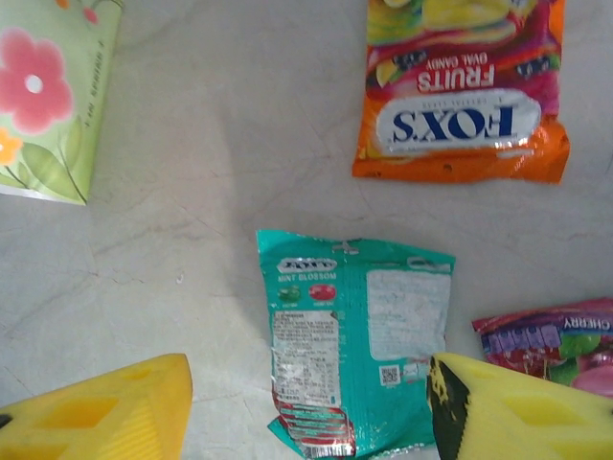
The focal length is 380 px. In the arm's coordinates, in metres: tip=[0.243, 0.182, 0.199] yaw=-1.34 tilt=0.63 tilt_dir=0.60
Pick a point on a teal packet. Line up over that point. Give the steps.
Teal packet: at (359, 345)
Going straight down, the gripper lands at: (368, 315)
Offset right in the picture ≈ -0.006 m
Offset up in the picture ≈ -0.017 m
Picture right, in the arm's axes = (cos(yaw), sin(yaw)) = (cos(-1.34), sin(-1.34)) = (0.229, -0.973)
Picture up, in the arm's axes = (-sin(yaw), cos(yaw)) = (0.973, 0.229)
Move = offset right × picture right + offset up × picture up = -0.006 × (0.229, -0.973) + (-0.017) × (0.973, 0.229) = (-0.018, 0.002) m
New position = tip + move = (0.243, 0.182) + (-0.018, 0.002) = (0.225, 0.184) m
Distance to move = √((-0.018)² + 0.002²) = 0.018 m
Already lined up (within 0.02 m)? 0.018 < 0.02, so yes
